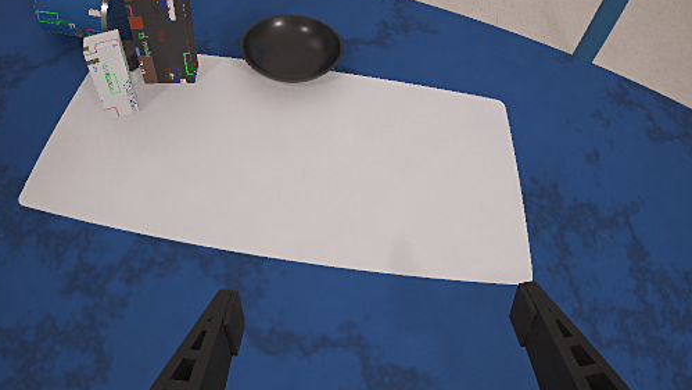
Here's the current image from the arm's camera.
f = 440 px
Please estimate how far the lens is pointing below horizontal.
57°

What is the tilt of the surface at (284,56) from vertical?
90°

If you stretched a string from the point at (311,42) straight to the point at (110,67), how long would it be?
21 centimeters

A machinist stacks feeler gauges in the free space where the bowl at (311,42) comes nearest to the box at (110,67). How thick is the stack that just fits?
11 centimeters

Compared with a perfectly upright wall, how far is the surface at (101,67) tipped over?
0°

